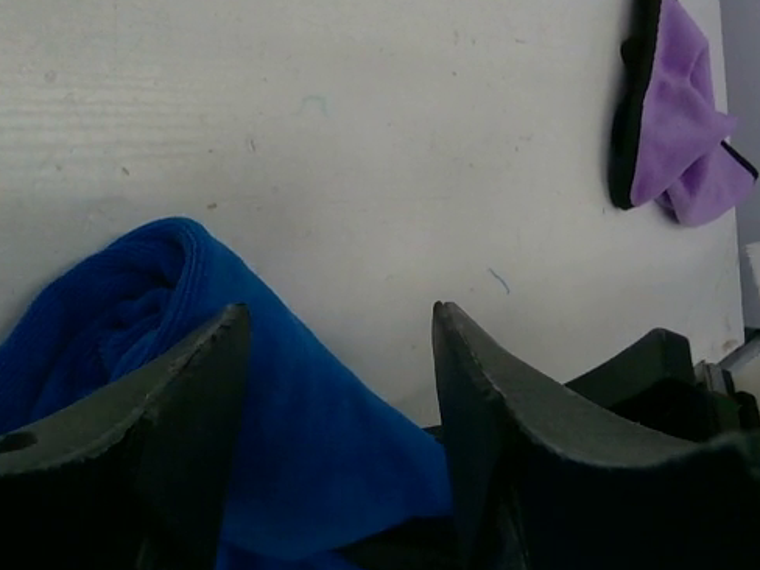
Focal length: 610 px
> In the approach direction, what's the distance between the fingertips and the purple towel near (678, 122) in inches? Say it as you would aloud.
Ten inches
> Is the blue towel near (257, 394) less than 4 inches away from the gripper tips or not? True or false?
True
> Which direction, left or right, aligns the end effector with the purple towel near (678, 122)?
Right
